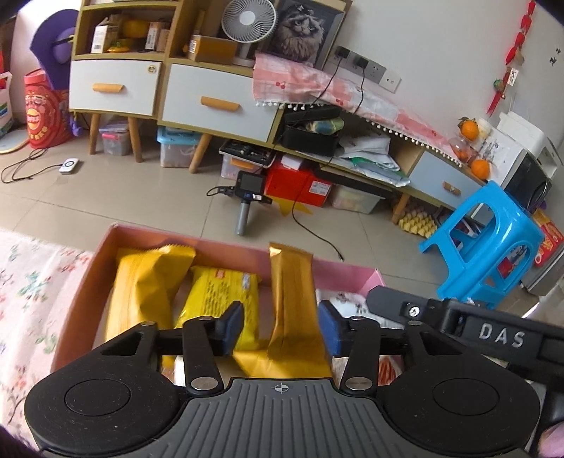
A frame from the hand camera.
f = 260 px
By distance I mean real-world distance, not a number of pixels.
distance from point [353, 216] to point [477, 138] is roughly 80 centimetres
The distance from the camera to point [476, 284] comes out to 77 centimetres.
The photo places point [425, 276] at a depth of 94 centimetres.
The distance between the lens and point [433, 180] is 92 centimetres.
The z-distance from the camera to point [477, 138] is 97 centimetres.
The distance between the lens and point [353, 216] is 105 centimetres.
